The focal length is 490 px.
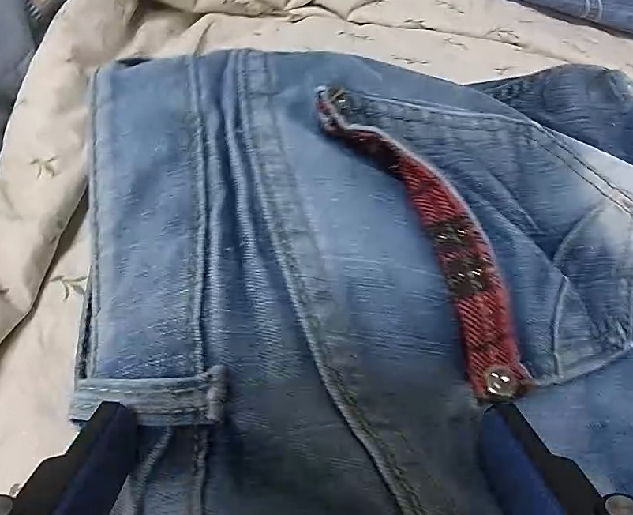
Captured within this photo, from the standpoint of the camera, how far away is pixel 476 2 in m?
0.38

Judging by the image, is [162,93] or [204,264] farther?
[162,93]

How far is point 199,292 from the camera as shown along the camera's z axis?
5.04 inches

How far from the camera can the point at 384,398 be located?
117 millimetres

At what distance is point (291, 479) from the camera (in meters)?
0.11

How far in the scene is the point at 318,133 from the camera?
0.17 meters

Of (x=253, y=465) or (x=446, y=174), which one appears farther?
(x=446, y=174)

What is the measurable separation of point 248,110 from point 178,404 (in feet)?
0.34

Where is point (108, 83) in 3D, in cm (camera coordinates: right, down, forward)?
(-7.9, -6.8, 16.6)

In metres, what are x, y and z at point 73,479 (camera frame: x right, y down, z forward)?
(-0.045, 0.041, 0.075)

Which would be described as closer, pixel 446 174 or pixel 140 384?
pixel 140 384

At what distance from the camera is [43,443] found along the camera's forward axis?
0.13 meters

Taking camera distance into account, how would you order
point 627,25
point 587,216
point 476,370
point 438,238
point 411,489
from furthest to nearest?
point 627,25
point 587,216
point 438,238
point 476,370
point 411,489

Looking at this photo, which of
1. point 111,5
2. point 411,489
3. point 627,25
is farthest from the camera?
point 627,25

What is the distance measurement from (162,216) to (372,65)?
113 millimetres

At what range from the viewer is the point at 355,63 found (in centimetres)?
19.3

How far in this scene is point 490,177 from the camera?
174 mm

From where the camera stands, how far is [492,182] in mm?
172

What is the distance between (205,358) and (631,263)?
0.511 feet

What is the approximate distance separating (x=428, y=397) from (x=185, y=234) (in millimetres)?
82

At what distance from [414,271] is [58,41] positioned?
0.757ft

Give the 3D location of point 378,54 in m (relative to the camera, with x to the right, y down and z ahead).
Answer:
(0.043, -0.139, 0.310)

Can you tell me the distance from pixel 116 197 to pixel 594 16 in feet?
1.54
